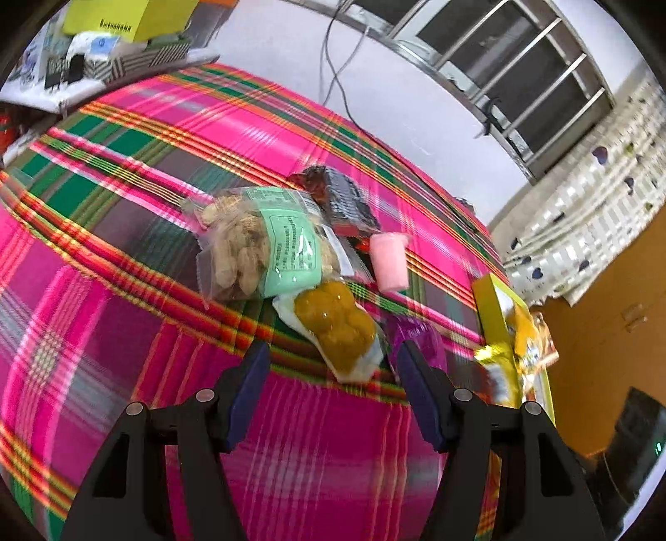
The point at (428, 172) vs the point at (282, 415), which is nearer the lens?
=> point at (282, 415)
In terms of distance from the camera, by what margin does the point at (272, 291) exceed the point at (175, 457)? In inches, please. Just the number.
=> 2.3
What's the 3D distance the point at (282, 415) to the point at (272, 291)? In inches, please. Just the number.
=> 2.6
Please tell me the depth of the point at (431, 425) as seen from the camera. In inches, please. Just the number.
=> 2.7
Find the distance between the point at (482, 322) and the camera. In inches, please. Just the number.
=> 11.1
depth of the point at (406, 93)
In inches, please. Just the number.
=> 20.0
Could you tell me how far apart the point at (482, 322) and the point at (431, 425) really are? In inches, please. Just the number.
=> 10.5
